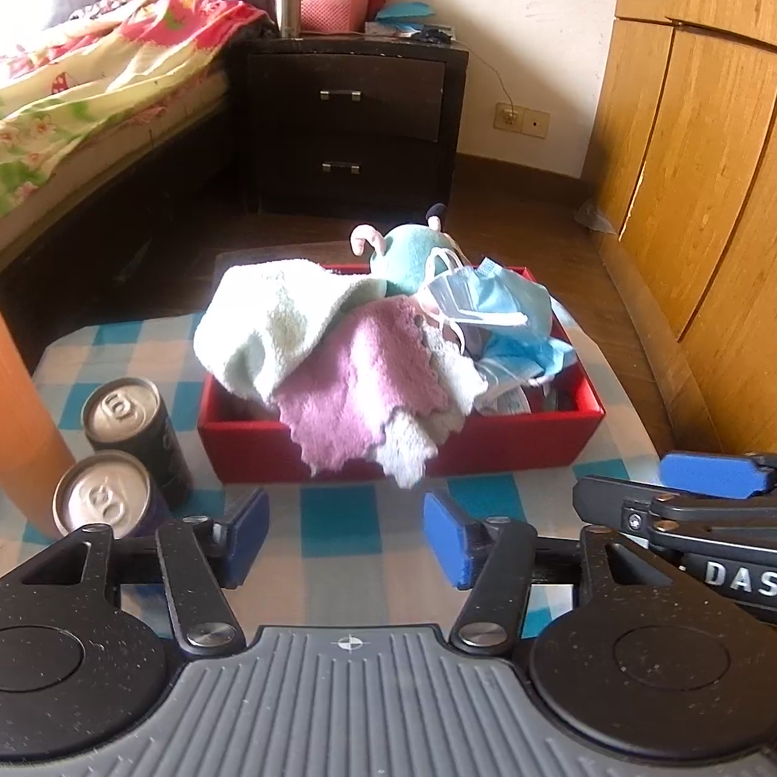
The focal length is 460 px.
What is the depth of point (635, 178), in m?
0.85
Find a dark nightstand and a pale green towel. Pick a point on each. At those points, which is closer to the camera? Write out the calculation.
Dark nightstand: at (350, 111), depth: about 89.5 cm
Pale green towel: at (277, 322), depth: about 29.0 cm
Comparison: 29.0 < 89.5
Answer: pale green towel
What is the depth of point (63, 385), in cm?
38.0
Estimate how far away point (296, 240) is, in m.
1.06
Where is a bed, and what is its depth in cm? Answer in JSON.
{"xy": [10, 135], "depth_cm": 41.0}
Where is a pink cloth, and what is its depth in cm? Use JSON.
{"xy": [350, 382], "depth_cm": 28.5}
